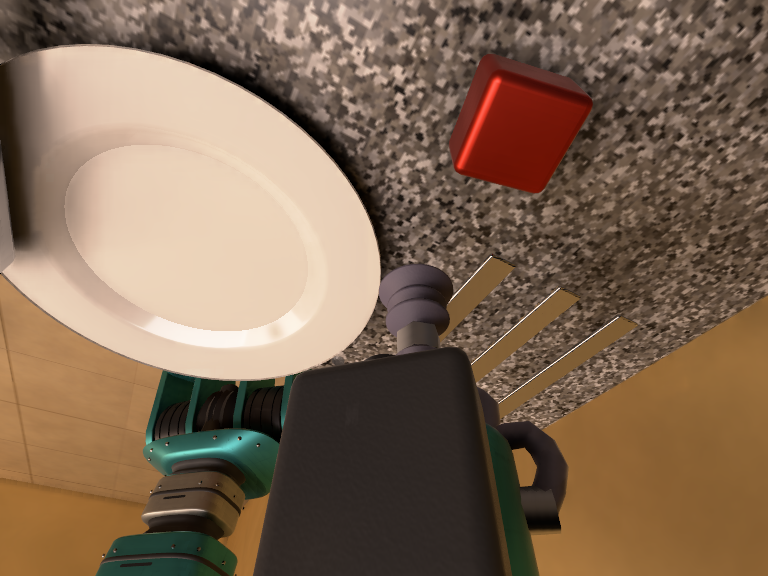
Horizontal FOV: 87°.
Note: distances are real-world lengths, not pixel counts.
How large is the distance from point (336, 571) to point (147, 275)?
0.30 m

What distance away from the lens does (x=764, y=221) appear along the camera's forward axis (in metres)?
0.25

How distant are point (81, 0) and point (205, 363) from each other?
9.97 inches

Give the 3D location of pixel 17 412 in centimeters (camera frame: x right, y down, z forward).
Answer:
(-208.4, 70.8, 228.3)

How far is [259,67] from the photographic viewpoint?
0.657ft

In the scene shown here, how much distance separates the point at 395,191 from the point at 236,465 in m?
0.54

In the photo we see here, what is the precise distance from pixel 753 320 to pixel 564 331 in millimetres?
411

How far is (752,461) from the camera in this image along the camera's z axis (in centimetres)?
49.0

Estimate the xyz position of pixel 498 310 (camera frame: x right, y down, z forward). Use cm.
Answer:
(9.0, 1.8, 31.4)

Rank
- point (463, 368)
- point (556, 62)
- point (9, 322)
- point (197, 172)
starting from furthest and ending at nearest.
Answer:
point (9, 322) > point (197, 172) > point (556, 62) > point (463, 368)

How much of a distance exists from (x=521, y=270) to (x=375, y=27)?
179 mm

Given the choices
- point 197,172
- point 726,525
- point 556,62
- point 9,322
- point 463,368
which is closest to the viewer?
point 463,368

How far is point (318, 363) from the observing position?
0.34 m

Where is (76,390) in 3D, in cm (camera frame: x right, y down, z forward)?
(-161.7, 53.9, 211.1)

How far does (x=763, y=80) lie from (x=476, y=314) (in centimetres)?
20.7

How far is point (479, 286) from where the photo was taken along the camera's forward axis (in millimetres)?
237

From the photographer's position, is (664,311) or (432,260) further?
(664,311)

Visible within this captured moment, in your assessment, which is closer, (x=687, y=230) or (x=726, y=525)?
(x=687, y=230)

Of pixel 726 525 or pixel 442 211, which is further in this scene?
pixel 726 525

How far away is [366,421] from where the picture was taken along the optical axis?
6.0cm

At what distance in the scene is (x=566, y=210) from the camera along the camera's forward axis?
25.2cm

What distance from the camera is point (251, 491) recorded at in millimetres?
657

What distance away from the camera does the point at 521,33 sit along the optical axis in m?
0.19
